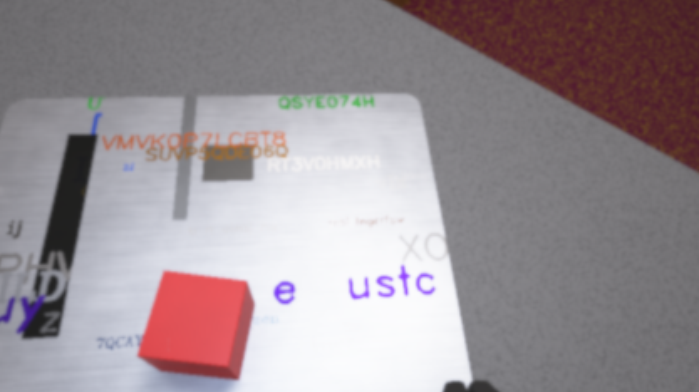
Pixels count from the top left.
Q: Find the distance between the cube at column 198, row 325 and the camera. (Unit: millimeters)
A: ~227 mm
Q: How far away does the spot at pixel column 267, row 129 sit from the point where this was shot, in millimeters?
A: ~331 mm
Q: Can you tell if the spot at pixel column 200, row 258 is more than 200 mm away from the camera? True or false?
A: true
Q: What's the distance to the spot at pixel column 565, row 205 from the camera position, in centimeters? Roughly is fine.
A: ~32 cm
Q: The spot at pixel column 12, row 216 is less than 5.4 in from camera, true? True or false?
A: false
